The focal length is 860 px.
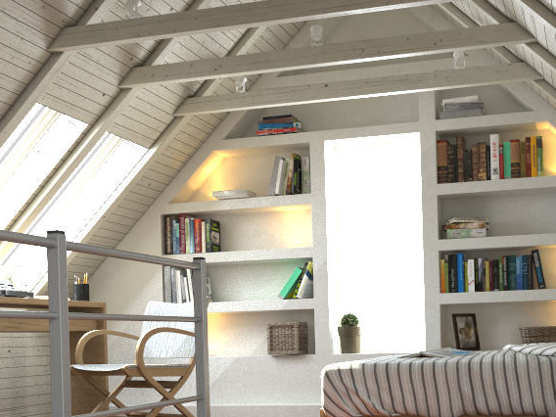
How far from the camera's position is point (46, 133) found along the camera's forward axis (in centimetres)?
480

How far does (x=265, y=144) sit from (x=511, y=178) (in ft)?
5.11

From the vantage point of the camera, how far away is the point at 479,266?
505 cm

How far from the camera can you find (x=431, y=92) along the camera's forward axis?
526cm

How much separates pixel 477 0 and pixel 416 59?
1.40 meters

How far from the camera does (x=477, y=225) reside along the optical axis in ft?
16.6

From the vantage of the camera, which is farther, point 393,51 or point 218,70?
point 218,70

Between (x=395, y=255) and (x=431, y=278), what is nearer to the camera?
(x=431, y=278)

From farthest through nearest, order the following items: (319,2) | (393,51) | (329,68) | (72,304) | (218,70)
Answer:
(329,68) → (72,304) → (218,70) → (393,51) → (319,2)

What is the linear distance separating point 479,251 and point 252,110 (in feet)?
5.61

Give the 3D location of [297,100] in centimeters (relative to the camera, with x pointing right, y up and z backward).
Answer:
(11, 59, -497)

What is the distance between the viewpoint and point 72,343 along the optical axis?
5.33m

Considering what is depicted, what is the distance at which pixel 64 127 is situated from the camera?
4.77 metres

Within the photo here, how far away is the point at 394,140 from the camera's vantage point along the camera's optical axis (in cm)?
546

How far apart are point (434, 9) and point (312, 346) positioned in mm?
2189

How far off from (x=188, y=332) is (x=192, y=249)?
1364 mm

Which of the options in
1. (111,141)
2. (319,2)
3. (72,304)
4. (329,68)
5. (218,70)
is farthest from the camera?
(329,68)

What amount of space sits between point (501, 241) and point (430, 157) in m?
0.67

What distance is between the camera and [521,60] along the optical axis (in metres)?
4.61

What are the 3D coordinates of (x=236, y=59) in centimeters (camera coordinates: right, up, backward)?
(-20, 72, -446)

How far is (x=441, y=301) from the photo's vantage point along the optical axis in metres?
5.06

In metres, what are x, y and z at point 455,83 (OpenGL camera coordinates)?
(0.95, 0.66, -4.67)

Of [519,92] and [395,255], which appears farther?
[395,255]
